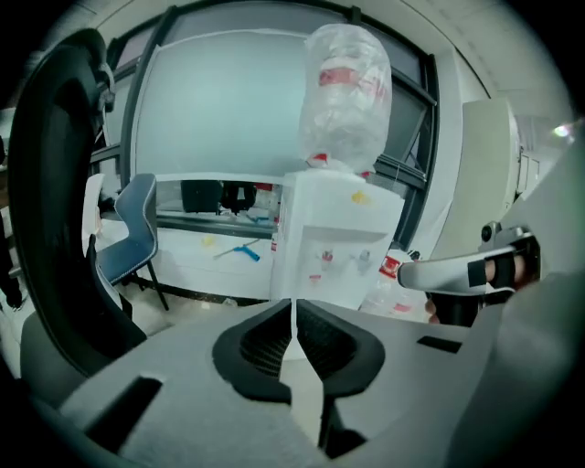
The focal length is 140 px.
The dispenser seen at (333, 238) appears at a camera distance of 12.6 in.
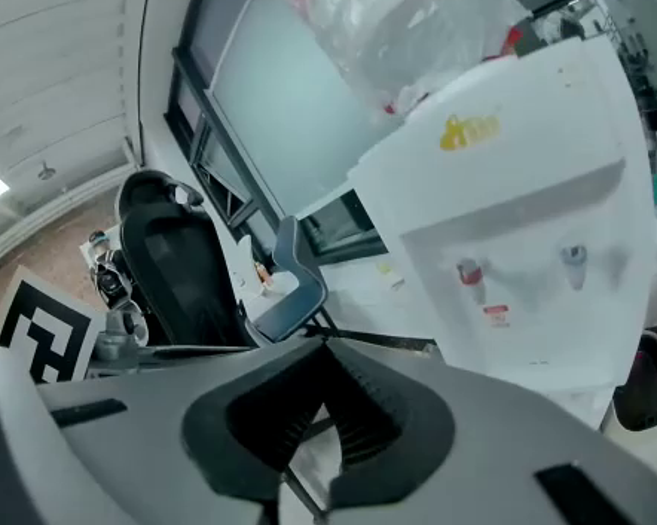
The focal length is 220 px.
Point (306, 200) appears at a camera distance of 57.7 in.
